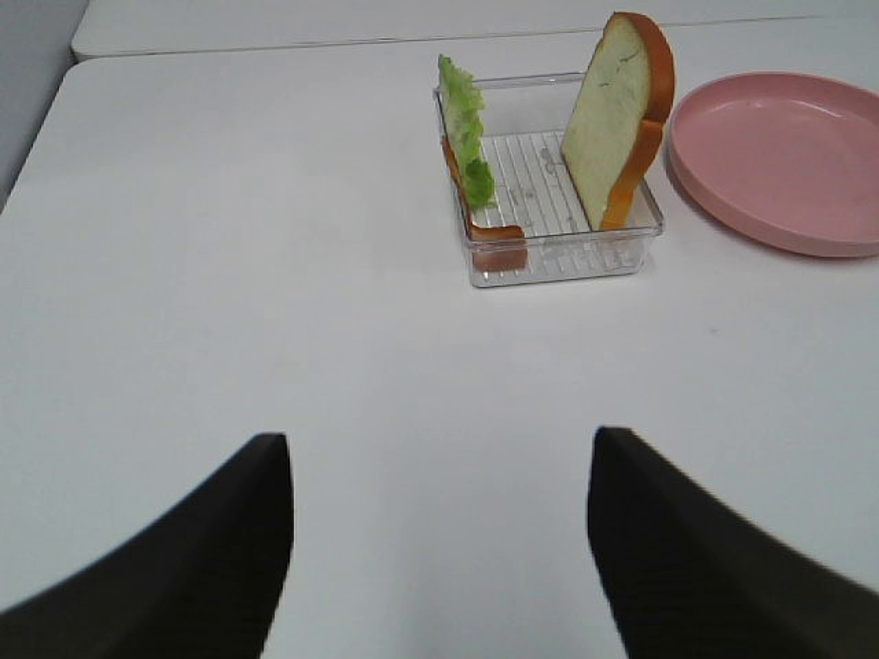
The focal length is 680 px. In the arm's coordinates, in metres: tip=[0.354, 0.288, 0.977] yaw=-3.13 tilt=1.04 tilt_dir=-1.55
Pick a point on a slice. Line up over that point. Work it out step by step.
Slice: pixel (611, 140)
Where the gripper would land: below the image
Offset right in the image ≈ 0.123 m
Offset up in the image ≈ 0.333 m
Image right, in the arm's axes = (cos(yaw), sin(yaw)) = (cos(-3.13), sin(-3.13)) = (-1.000, -0.012)
Image up, in the arm's axes = (-sin(yaw), cos(yaw)) = (0.012, -1.000)
Move = offset right * image right + offset up * image up = 0.123 * (-1.000, -0.012) + 0.333 * (0.012, -1.000) = (-0.119, -0.334) m
Target = tip + move = (0.354, 0.288) + (-0.119, -0.334) = (0.235, -0.046) m
Length of the move = sqrt((-0.119)^2 + (-0.334)^2) = 0.355 m
Already lined up (within 0.02 m)? 0.355 >= 0.02, so no
